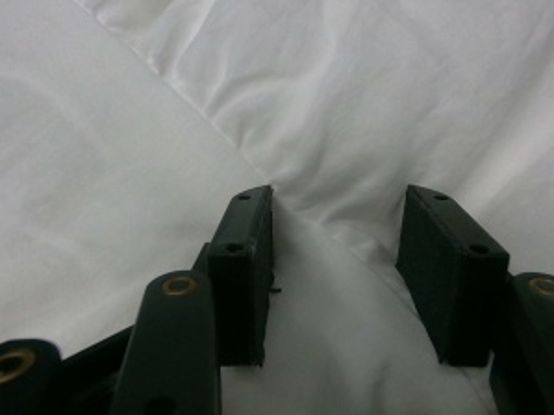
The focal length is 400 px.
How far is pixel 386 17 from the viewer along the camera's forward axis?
0.18 meters

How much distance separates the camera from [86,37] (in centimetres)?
21.2

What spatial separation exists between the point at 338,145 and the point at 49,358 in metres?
0.14

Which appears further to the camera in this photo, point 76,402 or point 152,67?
point 152,67

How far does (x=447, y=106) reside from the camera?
16.4cm

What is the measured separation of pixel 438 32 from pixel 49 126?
0.18 m

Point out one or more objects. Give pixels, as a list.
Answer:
- cloth (462,93)

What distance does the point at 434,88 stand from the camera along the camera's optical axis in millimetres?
166

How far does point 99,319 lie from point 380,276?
0.10m

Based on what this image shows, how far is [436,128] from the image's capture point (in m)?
0.16

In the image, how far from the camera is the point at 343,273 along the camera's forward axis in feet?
0.52

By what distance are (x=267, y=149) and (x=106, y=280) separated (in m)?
0.09

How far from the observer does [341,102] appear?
6.82 inches

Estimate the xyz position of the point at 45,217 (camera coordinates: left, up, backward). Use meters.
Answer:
(0.098, -0.004, -0.176)

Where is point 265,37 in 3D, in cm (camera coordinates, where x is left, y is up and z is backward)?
(0.5, 8.1, -19.2)

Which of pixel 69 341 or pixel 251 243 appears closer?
pixel 251 243

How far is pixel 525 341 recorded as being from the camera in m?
0.06

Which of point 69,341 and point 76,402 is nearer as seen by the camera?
point 76,402
